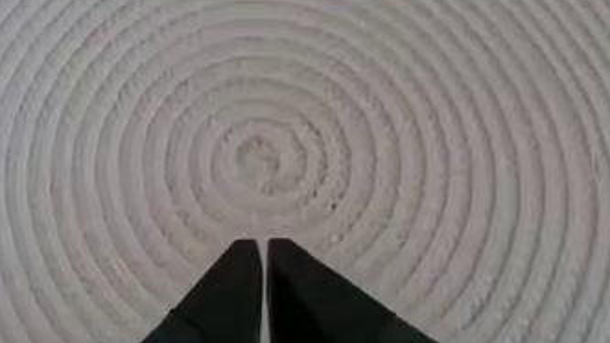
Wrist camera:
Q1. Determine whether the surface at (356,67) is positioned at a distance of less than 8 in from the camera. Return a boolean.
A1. True

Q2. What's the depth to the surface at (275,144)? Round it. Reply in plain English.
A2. Close to 6 in.

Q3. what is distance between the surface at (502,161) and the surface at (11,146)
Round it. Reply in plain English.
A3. ~5 in

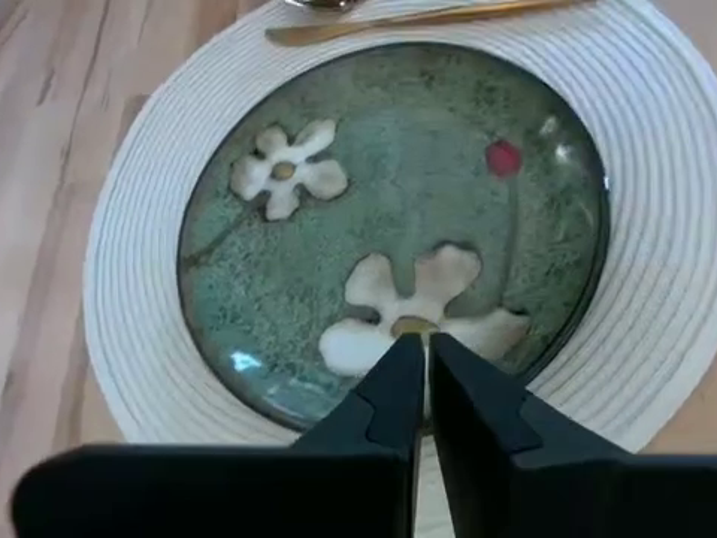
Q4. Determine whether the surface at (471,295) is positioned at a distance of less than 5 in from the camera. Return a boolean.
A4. False

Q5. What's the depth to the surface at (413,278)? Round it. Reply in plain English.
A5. Close to 9 in.

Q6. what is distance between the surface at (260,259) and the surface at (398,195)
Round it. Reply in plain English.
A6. ~3 in

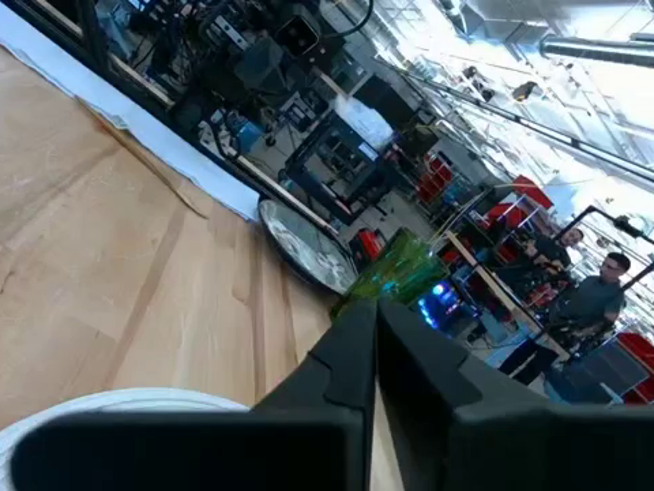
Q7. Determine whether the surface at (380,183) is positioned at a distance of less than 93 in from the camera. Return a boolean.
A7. False

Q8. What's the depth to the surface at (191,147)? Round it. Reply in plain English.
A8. Close to 27 in.

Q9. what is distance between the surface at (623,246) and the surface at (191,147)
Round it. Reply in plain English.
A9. ~162 in

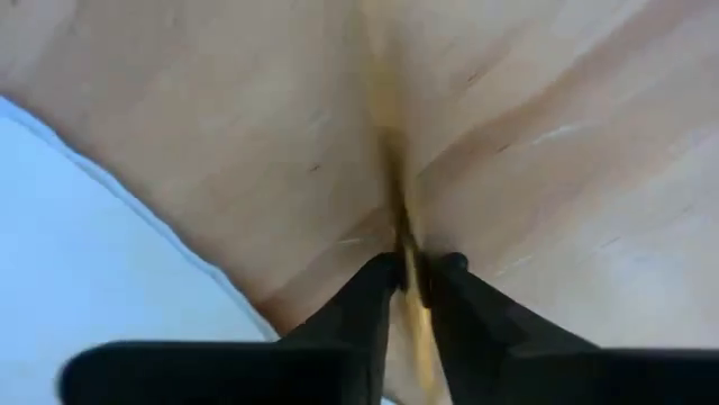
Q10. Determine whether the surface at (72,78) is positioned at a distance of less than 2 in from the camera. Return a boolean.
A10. False

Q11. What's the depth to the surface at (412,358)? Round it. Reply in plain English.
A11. Close to 4 in.

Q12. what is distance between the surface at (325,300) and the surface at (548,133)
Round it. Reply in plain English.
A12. ~3 in

